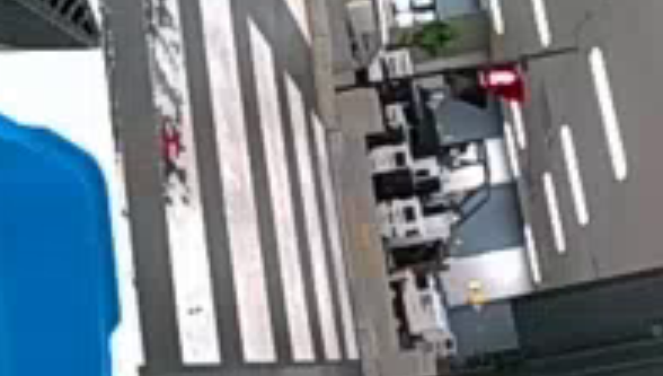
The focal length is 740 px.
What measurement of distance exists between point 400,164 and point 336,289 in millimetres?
3417

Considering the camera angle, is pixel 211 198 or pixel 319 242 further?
pixel 319 242

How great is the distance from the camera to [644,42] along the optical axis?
5.454 meters

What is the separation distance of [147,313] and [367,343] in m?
4.854

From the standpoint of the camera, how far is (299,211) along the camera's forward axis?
5285mm

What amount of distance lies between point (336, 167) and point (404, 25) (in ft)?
7.763

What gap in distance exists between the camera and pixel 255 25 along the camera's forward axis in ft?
16.610

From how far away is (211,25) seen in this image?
3998 mm

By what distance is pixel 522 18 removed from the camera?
8.131m

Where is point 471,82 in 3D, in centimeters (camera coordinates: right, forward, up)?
(137.4, 721.1, 101.3)

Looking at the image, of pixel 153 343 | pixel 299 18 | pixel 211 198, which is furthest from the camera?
pixel 299 18

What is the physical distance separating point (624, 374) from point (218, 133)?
8.340ft

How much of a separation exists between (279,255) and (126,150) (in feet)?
6.404

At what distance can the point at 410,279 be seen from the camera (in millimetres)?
9391

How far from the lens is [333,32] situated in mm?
7902

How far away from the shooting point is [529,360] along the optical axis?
160.7cm

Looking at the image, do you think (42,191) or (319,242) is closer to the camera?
(42,191)

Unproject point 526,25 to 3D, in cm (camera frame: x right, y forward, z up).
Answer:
(214.5, 814.3, 177.7)

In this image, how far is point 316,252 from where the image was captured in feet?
18.257

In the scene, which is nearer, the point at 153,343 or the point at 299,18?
the point at 153,343

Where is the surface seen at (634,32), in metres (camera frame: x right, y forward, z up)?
(2.340, 5.661, 1.198)

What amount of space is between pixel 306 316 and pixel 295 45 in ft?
8.551

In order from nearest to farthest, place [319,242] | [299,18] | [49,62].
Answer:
[49,62], [319,242], [299,18]
